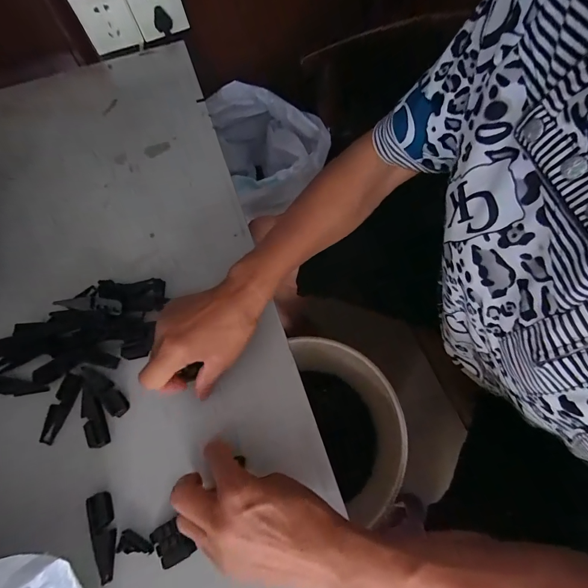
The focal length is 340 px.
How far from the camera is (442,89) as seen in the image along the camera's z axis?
256mm

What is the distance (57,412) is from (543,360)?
16.33 inches

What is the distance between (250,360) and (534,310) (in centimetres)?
24.5

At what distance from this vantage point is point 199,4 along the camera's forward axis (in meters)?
0.64

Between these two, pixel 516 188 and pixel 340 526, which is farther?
pixel 340 526

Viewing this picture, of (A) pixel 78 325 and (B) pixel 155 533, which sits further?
(A) pixel 78 325

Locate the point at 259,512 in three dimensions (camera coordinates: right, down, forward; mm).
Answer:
(-24, 147, 231)

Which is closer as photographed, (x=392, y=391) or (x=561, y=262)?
(x=561, y=262)

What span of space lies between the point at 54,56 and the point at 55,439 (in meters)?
0.70

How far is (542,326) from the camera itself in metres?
0.21

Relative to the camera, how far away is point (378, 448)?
716mm

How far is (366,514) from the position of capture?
0.65 metres

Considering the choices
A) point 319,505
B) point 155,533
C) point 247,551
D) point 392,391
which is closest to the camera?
point 247,551

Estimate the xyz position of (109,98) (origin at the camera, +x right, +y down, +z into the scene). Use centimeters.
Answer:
(-33.2, -35.1, 60.7)

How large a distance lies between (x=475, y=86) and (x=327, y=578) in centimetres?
34.4

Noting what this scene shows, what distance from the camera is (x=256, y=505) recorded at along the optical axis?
23.2cm

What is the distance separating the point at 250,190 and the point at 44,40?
43.7cm

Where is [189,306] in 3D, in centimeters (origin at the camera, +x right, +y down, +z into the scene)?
(-9.4, 1.1, 30.5)

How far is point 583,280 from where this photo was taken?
0.19m

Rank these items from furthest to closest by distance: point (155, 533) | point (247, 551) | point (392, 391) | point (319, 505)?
point (392, 391), point (155, 533), point (319, 505), point (247, 551)

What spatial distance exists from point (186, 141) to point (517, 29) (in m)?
0.43

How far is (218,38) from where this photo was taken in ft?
2.25

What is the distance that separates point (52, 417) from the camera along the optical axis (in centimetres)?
33.6
